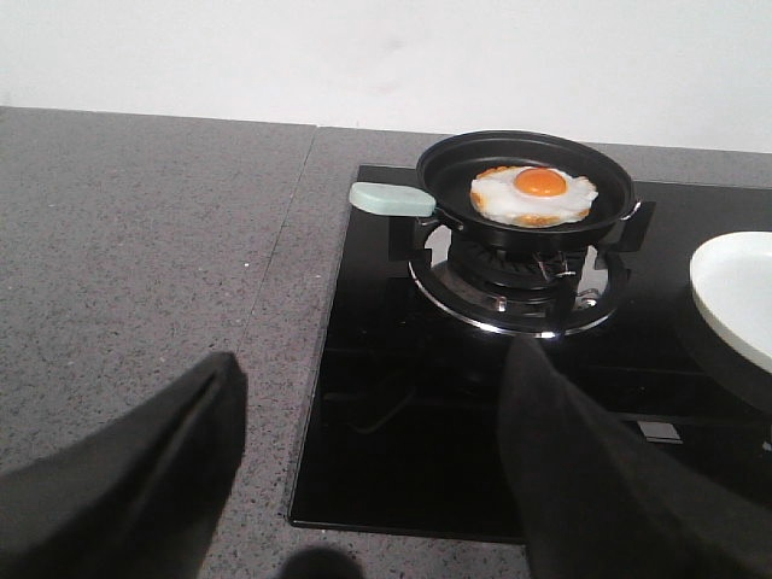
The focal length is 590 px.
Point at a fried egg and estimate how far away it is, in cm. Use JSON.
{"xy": [513, 196], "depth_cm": 45.5}
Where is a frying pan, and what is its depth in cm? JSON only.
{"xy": [449, 165], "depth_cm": 50.2}
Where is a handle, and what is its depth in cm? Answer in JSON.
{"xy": [374, 198], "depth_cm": 36.3}
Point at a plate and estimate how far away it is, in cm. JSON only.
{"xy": [730, 268], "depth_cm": 49.8}
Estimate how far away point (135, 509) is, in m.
0.07
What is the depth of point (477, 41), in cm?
65.9
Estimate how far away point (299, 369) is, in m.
0.41
